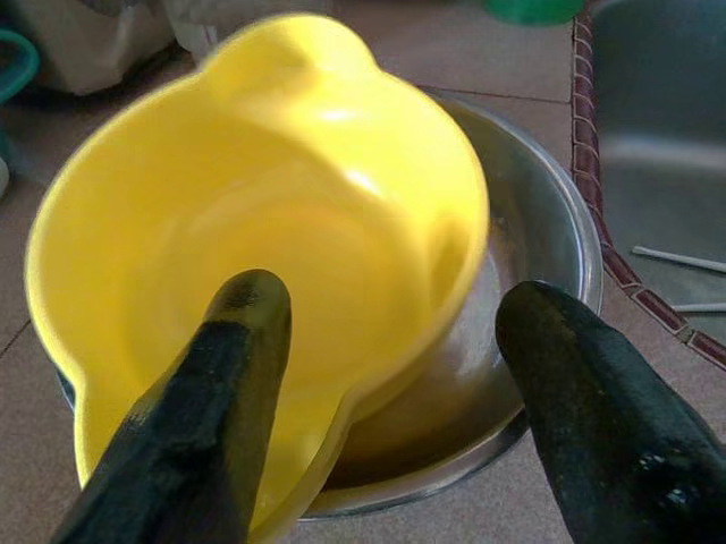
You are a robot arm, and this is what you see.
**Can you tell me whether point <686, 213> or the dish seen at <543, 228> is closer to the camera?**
dish seen at <543, 228>

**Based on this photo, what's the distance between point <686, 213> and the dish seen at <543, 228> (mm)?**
287

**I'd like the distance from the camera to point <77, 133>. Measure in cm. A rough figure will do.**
23

